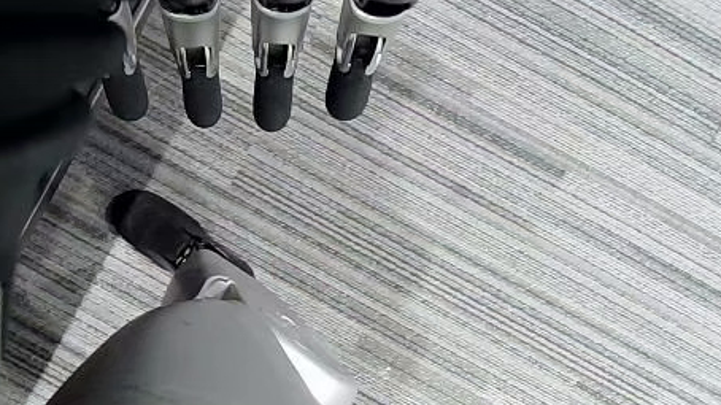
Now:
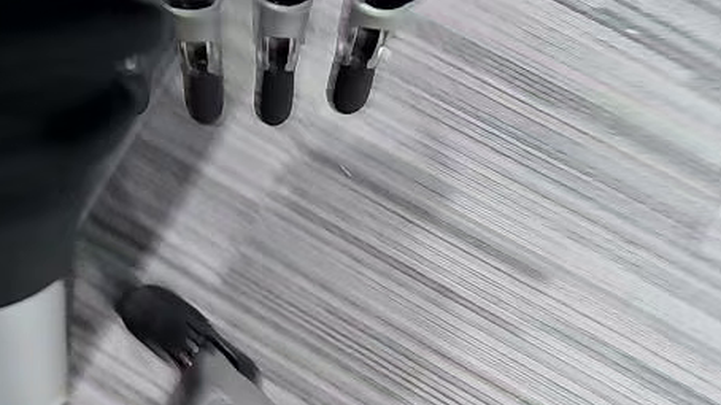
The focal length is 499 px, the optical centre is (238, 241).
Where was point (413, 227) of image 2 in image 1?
[432, 126]
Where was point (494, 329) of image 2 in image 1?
[504, 224]
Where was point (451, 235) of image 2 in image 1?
[467, 131]
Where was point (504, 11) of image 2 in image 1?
out of view
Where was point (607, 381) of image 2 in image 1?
[610, 271]
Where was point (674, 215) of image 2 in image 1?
[693, 106]
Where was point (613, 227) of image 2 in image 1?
[631, 120]
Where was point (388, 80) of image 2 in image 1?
out of view
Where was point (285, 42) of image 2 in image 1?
on the gripper
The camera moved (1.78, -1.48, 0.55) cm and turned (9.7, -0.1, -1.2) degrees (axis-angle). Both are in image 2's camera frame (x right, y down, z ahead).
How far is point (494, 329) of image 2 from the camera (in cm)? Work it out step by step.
Match in image 1: (504, 224)
Lens distortion: small
Corrected for the turn = (504, 224) rotated by (-9.7, 0.1, 1.2) degrees = (507, 315)
Shift in y = 315 − 329 = -14 px
Pixels from centre = 315 − 241 = 74 px
Depth = (focal length × move down − pixels from centre × move ahead) ÷ shift = (499 × (-1.48) − 74 × 0.55) ÷ (-14) = (-738.52 − 40.7) ÷ (-14) = -779.22 ÷ (-14) = 55.7 cm
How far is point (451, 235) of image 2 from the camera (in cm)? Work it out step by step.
Match in image 1: (467, 131)
Lens distortion: small
Corrected for the turn = (467, 131) rotated by (-9.7, 0.1, 1.2) degrees = (464, 222)
Shift in x = 464 − 451 = 13 px
Pixels from centre = 464 − 238 = 226 px
Depth = (focal length × move right − pixels from centre × move ahead) ÷ shift = (499 × 1.78 − 226 × 0.55) ÷ 13 = (888.22 − 124.3) ÷ 13 = 763.92 ÷ 13 = 58.8 cm
